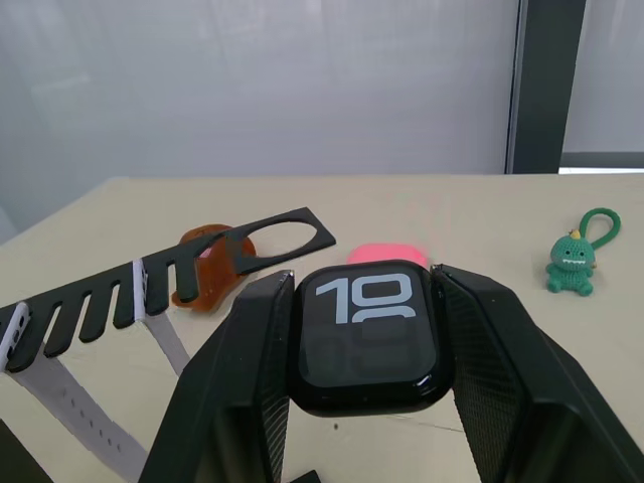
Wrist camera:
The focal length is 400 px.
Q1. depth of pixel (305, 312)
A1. 9.1 cm.

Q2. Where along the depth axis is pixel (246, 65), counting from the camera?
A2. 78.6 cm.

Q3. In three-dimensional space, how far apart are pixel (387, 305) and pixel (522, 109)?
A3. 66.6 cm.

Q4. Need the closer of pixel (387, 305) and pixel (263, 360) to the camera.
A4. Pixel (263, 360).

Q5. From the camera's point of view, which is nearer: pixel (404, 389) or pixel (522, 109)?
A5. Pixel (404, 389).

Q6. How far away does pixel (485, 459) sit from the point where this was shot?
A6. 6.9 cm.

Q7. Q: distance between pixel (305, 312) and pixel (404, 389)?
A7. 2.8 cm.

